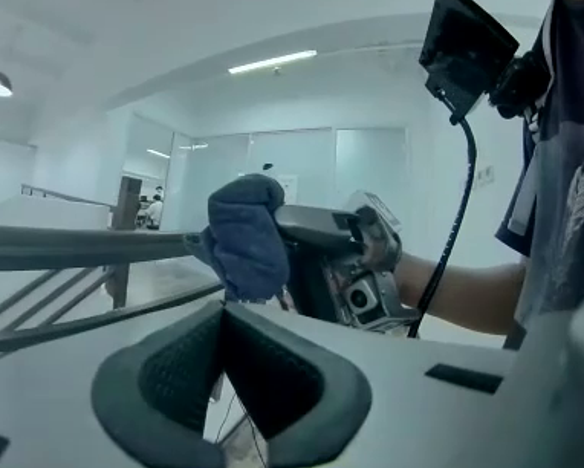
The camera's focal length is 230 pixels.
Of point (165, 75) and point (254, 136), the more distant from the viewpoint is point (254, 136).
Of point (370, 117) and point (35, 260), the more distant from the viewpoint is point (370, 117).
Of point (257, 208) and point (107, 274), the more distant from the viewpoint is point (107, 274).
Along the camera's viewing axis, point (23, 147) is 3.0 meters out.
The direct distance between point (107, 274) and point (35, 260) works out to 1.8 meters.
